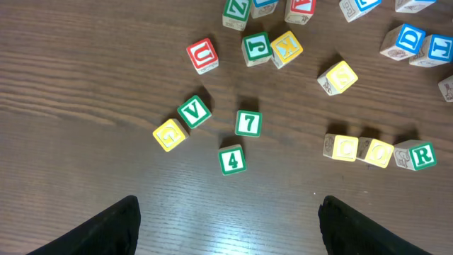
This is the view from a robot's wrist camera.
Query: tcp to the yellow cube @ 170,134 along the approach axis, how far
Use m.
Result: approximately 0.177 metres
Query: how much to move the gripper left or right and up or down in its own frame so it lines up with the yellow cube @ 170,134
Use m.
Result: left 0.069 metres, then down 0.059 metres
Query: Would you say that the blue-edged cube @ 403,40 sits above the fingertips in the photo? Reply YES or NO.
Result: YES
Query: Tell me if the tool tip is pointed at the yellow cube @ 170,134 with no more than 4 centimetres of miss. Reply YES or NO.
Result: NO
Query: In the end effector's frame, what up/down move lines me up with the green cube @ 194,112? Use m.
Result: down 0.034 metres
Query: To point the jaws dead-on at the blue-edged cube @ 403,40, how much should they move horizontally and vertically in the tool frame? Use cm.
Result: right 21.6 centimetres, then up 4.6 centimetres
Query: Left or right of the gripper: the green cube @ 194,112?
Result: left
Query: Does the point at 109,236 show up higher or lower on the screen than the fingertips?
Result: lower
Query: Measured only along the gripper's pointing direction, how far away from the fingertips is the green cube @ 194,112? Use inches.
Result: approximately 7.4 inches
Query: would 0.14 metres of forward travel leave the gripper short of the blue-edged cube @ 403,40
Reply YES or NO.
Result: YES
